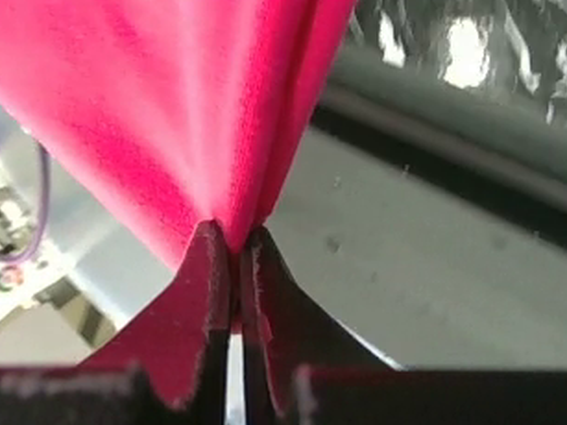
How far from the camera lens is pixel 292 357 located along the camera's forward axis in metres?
0.082

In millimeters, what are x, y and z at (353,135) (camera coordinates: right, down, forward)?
(23, -25, 238)

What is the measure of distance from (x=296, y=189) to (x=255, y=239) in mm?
158

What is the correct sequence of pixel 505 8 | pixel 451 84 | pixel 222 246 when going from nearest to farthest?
pixel 222 246
pixel 505 8
pixel 451 84

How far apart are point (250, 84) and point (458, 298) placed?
0.148 meters

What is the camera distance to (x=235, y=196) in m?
0.132

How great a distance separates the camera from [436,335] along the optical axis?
27.7cm

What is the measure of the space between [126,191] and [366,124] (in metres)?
0.091

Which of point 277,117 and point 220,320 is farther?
point 277,117

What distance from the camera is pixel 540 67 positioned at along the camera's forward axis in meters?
0.163

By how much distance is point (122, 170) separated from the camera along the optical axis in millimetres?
171

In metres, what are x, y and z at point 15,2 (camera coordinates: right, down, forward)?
(-0.080, -0.062, 0.206)

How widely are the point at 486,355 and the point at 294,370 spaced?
0.646ft

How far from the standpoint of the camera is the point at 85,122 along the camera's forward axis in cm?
18.2

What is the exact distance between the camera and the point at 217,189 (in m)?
0.138

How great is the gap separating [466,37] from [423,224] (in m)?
0.078

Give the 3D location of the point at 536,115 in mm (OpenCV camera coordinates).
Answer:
(60, -23, 173)

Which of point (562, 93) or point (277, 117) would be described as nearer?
point (277, 117)

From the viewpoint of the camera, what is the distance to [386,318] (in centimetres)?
30.0

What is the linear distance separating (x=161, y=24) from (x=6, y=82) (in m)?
0.069

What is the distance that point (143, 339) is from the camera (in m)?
0.088

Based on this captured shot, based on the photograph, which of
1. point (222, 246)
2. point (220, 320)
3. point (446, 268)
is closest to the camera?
point (220, 320)

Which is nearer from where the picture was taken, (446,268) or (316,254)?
(446,268)
